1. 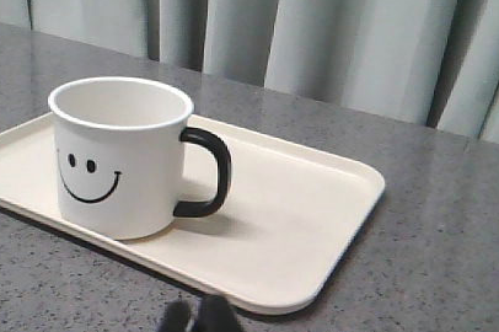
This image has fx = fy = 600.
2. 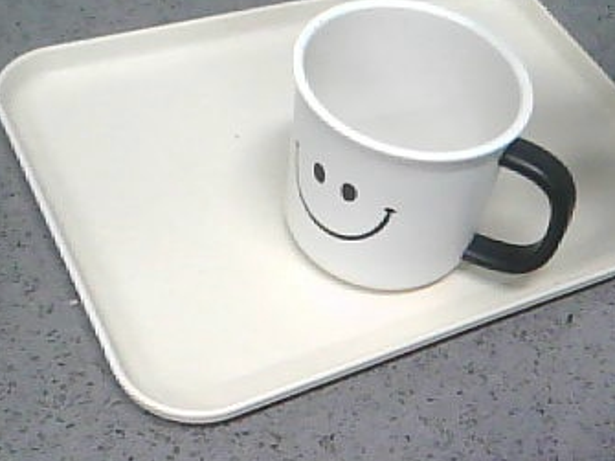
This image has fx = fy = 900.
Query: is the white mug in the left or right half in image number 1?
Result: Left.
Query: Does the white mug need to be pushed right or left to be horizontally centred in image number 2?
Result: Left.
